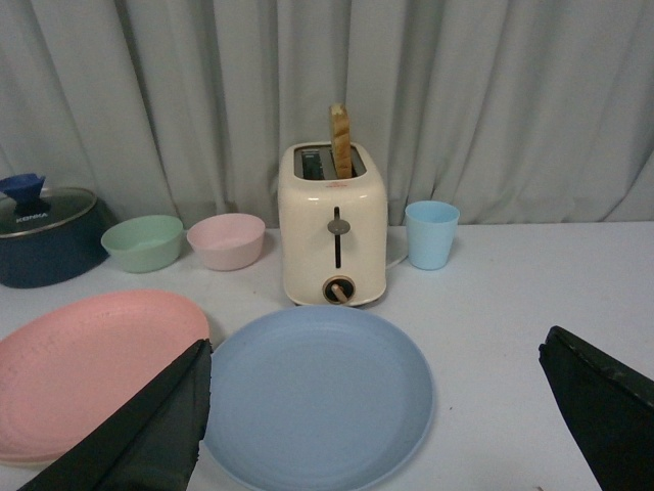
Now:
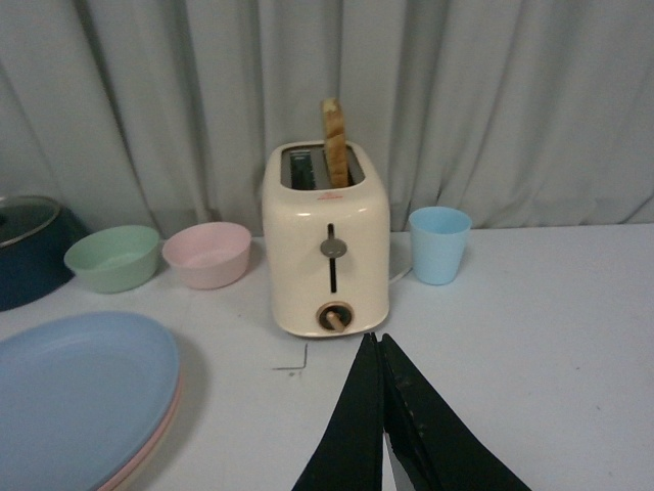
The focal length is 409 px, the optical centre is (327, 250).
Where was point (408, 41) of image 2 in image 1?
[405, 56]
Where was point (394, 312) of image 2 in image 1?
[391, 292]
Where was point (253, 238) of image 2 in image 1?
[267, 229]
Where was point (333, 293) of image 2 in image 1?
[338, 268]
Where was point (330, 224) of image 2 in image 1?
[336, 207]
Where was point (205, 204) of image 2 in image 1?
[224, 197]
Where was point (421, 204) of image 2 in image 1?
[416, 199]
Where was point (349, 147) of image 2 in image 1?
[354, 147]
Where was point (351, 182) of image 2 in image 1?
[354, 174]
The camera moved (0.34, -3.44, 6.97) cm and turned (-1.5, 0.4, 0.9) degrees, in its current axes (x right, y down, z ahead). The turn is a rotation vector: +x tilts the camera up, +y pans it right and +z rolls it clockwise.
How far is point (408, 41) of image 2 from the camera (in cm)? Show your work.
Match in image 1: (405, 56)
Lens distortion: small
Without the rotation = (405, 56) rotated by (1.5, -0.4, -0.9) degrees = (400, 42)
Disparity in x = 400 - 408 = -8 px, too small to triangulate
Depth by eye ≈ 49.4 cm
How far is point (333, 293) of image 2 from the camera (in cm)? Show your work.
Match in image 1: (338, 268)
Lens distortion: small
Without the rotation = (338, 268) rotated by (1.5, -0.4, -0.9) degrees = (335, 257)
Disparity in y = 257 - 293 = -36 px
Pixels from centre = 257 - 250 = 7 px
Depth = (focal length · move down - pixels from centre · move ahead) / disparity = (409 · (-3.44) - 7 · 6.97) / (-36) = (-1406.96 - 48.79) / (-36) = -1455.75 / (-36) = 40.4 cm
